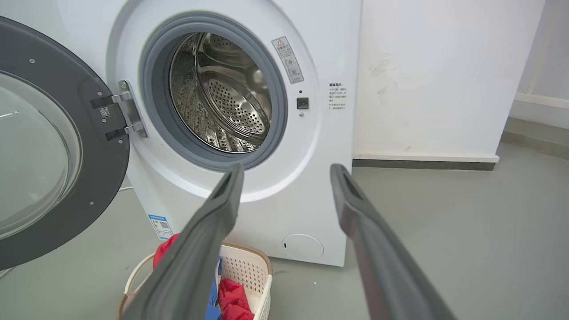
Question: Could you estimate how far pixel (176,229) is from the camera?
a) 23.6 cm b) 69.0 cm c) 13.8 cm d) 40.4 cm
Answer: b

Question: how far away is pixel (149,149) from the camera in this shot
a) 26.5 cm b) 57.5 cm
Answer: b

Question: how far away is pixel (356,192) from the camera in this shot
a) 5.0 cm b) 9.0 cm c) 16.1 cm
Answer: b

